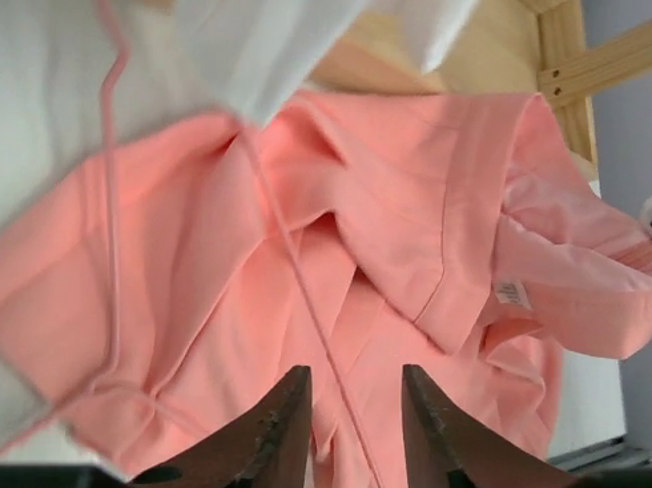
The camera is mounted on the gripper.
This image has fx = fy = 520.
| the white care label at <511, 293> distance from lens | 39.0cm |
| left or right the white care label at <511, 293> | right |
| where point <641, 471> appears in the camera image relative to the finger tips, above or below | below |
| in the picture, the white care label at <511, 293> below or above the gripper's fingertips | above |
